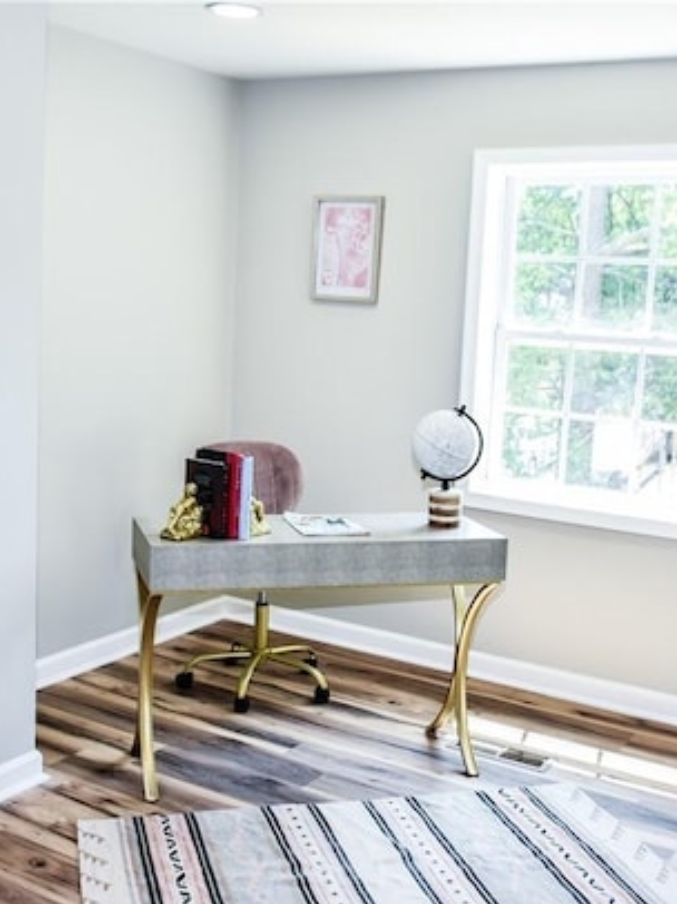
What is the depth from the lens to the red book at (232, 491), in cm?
339.3
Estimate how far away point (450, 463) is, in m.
3.668
